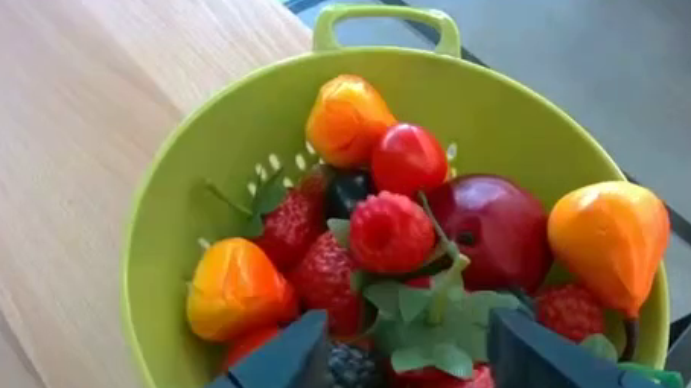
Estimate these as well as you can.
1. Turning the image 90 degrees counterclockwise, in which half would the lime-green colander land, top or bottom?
top
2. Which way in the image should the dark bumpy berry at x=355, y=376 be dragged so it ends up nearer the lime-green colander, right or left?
right
